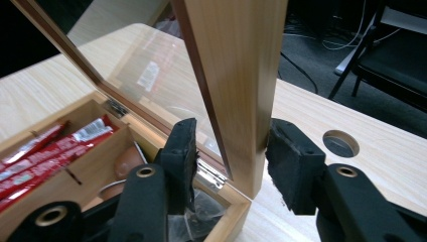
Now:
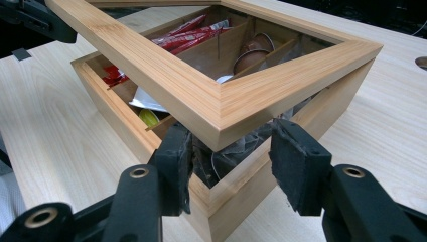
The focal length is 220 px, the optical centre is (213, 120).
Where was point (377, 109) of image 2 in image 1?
[275, 223]
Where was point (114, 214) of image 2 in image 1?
on the gripper
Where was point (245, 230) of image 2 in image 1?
out of view
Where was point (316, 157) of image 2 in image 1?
on the gripper
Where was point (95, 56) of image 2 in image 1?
out of view
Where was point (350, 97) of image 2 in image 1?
[236, 232]
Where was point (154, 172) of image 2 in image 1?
on the gripper
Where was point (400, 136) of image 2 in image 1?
out of view
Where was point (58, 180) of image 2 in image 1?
out of view
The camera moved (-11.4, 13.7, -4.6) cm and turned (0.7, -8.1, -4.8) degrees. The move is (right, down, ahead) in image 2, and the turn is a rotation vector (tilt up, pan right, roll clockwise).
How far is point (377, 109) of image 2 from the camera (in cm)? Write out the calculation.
Same point in image 1: (275, 223)
Lens distortion: small
Corrected for the turn = (275, 223) rotated by (-0.7, 8.1, 4.8) degrees = (301, 238)
Shift in y = 238 - 109 = 129 px
Pixels from centre = 238 - 120 = 118 px
Depth = (focal length * move down - pixels from centre * move ahead) / shift = (220 * 13.7 - 118 * (-4.6)) / 129 = (3014 - (-542.8)) / 129 = 3556.8 / 129 = 27.6 cm
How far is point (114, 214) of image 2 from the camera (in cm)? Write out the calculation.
Same point in image 1: it moves with the camera, so can't triangulate
Depth by eye ~ 5.1 cm
